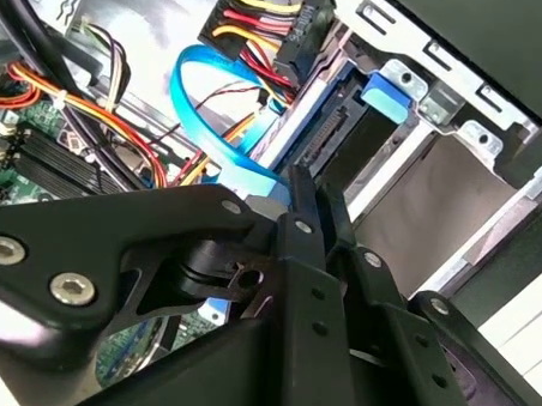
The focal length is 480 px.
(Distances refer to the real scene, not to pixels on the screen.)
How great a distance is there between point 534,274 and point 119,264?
0.151 metres

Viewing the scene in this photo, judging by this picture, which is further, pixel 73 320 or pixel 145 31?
pixel 145 31

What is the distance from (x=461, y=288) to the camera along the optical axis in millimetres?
174

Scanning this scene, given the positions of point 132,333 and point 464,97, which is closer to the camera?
point 464,97

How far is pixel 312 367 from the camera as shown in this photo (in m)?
0.072

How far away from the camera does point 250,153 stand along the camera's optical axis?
0.831 ft

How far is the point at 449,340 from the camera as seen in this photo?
0.108m

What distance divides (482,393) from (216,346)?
0.204ft

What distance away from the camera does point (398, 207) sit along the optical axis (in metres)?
0.304

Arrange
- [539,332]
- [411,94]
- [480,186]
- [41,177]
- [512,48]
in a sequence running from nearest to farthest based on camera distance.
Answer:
[512,48]
[411,94]
[480,186]
[41,177]
[539,332]

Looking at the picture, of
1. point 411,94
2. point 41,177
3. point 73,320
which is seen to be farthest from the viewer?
point 41,177

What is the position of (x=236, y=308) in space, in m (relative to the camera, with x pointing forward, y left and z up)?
(0.113, 0.008, -0.025)

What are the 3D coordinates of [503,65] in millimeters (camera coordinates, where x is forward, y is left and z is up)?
(143, -69, 41)

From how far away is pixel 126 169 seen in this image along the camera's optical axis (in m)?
0.269

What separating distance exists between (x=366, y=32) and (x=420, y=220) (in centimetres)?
14.3

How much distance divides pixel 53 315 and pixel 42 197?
12.32 inches

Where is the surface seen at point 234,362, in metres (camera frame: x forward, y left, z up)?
(0.076, 0.006, -0.026)

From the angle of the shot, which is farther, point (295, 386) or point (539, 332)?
point (539, 332)

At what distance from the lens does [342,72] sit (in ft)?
0.569

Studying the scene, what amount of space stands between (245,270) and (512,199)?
107 mm

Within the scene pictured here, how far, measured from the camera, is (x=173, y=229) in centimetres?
9.7

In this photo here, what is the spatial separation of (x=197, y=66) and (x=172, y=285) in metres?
0.237

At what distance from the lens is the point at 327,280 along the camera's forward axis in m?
0.098
